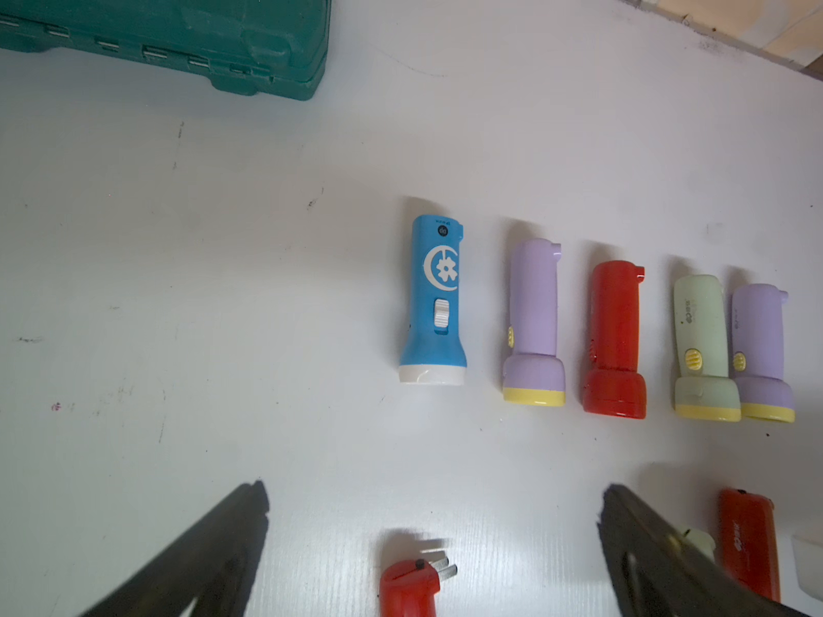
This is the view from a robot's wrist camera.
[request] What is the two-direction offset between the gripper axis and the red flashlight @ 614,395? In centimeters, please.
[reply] 14.0 cm to the right, 8.8 cm down
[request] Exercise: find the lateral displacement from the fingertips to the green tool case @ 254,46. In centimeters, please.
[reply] 11.1 cm to the left
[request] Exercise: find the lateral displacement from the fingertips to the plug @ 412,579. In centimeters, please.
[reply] 1.4 cm to the left
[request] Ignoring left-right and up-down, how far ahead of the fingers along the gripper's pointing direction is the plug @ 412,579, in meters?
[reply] Approx. 0.066 m
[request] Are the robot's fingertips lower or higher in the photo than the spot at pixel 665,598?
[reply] Higher
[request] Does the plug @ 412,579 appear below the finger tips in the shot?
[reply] Yes
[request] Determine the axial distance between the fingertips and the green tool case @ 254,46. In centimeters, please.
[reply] Approx. 19.7 cm
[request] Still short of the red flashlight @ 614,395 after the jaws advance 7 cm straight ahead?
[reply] Yes
